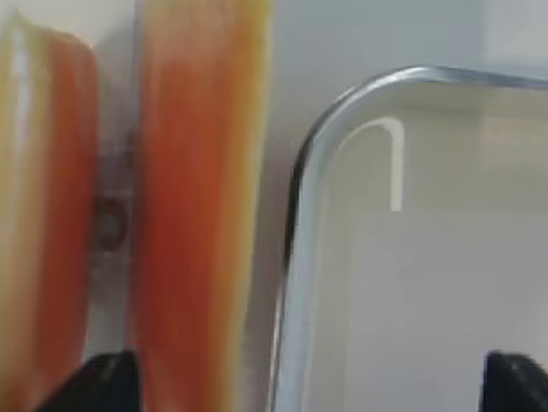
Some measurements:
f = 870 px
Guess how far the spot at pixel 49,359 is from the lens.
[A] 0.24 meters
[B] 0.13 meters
B
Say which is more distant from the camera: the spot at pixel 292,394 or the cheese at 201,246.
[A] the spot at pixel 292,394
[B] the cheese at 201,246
A
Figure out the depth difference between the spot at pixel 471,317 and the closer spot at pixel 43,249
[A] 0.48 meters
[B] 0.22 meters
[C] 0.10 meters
C
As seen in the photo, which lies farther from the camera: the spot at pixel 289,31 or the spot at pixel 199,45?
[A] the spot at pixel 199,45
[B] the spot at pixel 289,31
B
